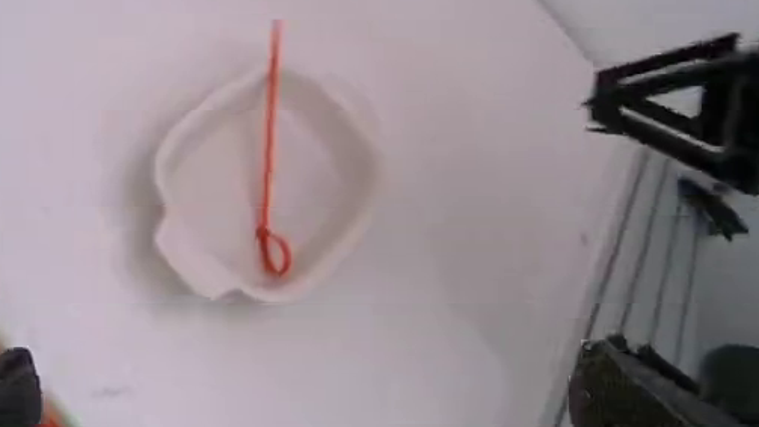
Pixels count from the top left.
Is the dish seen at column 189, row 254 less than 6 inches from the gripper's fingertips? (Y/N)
N

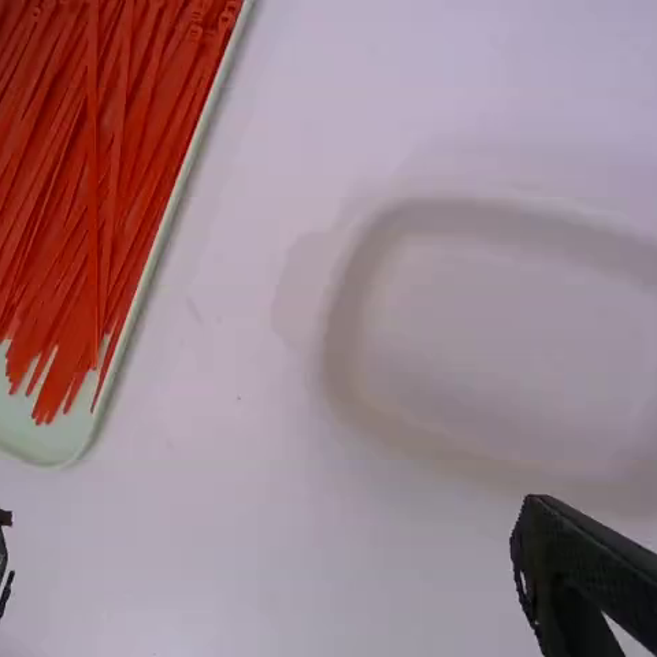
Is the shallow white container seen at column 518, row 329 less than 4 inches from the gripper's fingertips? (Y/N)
N

